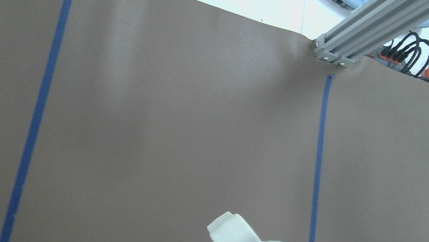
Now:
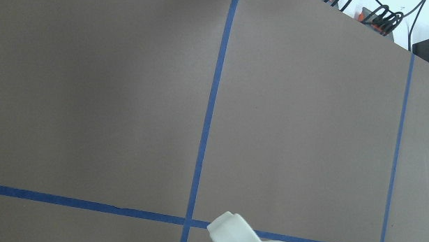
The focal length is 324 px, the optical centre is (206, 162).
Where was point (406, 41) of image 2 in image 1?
out of view
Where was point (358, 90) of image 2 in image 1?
out of view
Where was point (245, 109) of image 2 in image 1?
[347, 186]
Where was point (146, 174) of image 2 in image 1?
out of view
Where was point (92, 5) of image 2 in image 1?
[213, 116]
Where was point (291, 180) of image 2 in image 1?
out of view
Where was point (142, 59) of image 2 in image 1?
[257, 155]
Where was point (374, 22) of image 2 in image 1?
out of view
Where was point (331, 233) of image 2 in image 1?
out of view
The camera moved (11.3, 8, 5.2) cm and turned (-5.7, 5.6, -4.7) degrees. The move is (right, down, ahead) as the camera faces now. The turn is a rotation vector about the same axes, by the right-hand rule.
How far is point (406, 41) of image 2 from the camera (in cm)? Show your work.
Match in image 1: out of view, so can't triangulate
Depth by eye ~ 79.4 cm
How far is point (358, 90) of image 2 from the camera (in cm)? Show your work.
Match in image 1: out of view, so can't triangulate
Depth by eye ~ 58.1 cm
